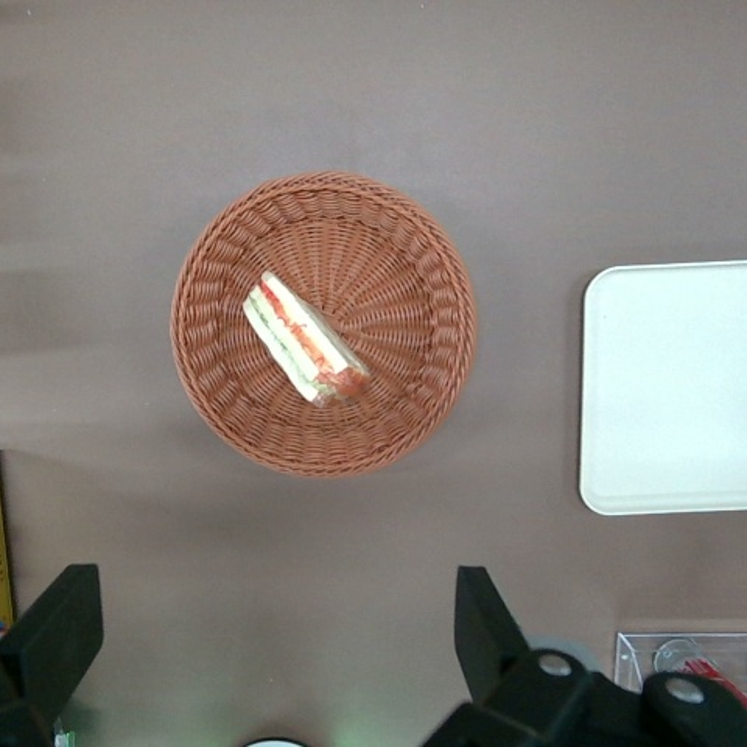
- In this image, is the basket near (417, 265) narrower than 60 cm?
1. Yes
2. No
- 1
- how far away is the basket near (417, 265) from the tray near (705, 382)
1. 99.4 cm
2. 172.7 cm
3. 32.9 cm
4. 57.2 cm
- 3
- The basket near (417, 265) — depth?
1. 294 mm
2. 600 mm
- 2
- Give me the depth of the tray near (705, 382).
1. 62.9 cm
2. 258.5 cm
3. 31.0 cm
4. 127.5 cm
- 1
